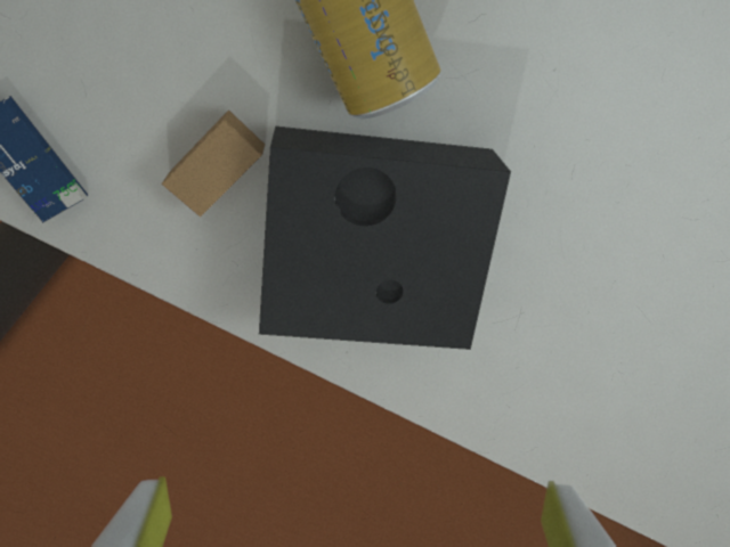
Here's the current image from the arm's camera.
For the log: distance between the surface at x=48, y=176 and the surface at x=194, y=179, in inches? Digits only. 4.2
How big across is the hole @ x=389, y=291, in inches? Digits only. 0.8
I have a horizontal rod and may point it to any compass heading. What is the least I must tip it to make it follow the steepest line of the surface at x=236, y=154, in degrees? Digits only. 0
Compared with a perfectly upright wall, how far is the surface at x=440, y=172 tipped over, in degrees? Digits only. 90
